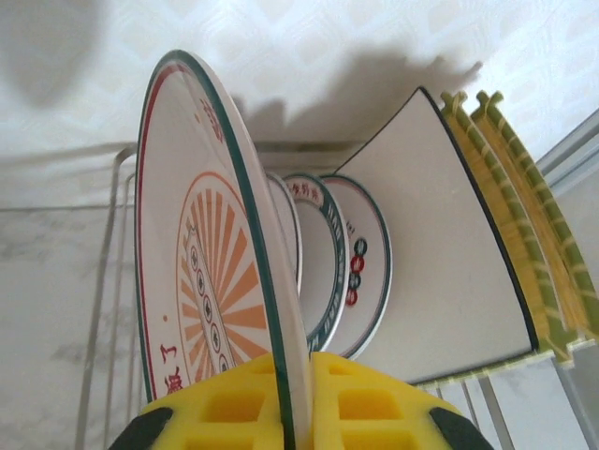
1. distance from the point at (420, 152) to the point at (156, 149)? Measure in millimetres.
207mm
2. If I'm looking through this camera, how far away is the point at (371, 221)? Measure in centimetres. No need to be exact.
31cm
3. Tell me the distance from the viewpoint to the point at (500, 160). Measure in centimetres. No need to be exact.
30cm
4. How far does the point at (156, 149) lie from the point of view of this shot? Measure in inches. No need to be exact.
7in
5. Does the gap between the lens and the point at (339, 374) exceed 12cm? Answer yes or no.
No
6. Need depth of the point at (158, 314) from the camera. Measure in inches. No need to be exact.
8in
